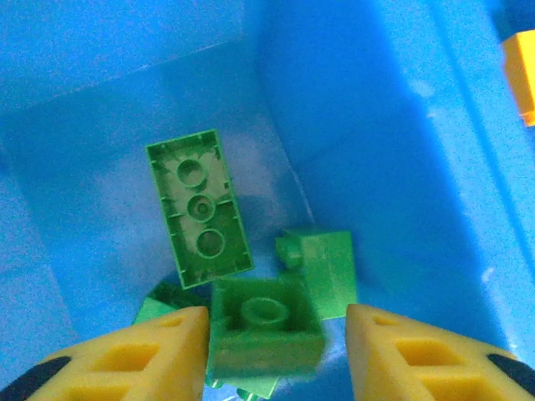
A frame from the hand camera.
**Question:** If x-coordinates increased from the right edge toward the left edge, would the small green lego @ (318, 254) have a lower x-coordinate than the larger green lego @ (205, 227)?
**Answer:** Yes.

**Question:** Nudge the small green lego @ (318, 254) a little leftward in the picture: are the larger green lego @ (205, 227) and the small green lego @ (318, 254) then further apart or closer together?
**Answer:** Closer together.

